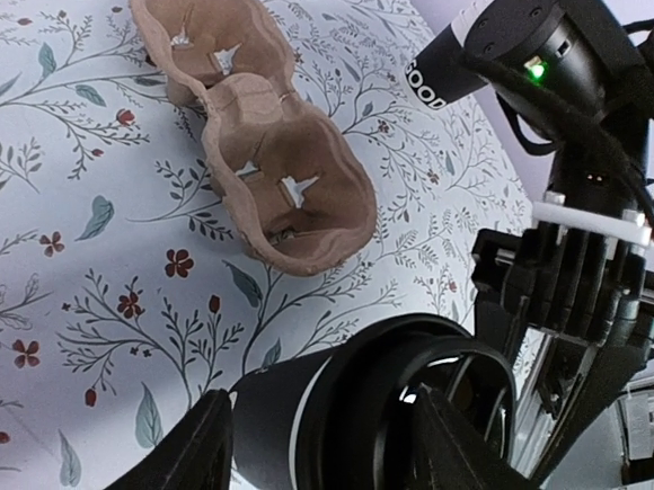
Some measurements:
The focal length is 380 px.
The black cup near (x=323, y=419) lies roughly 3mm from the fingertips.
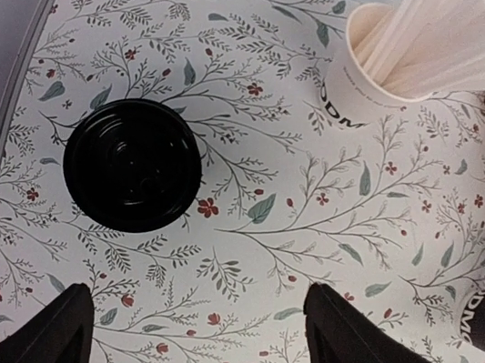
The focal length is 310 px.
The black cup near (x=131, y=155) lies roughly 144mm from the fingertips.
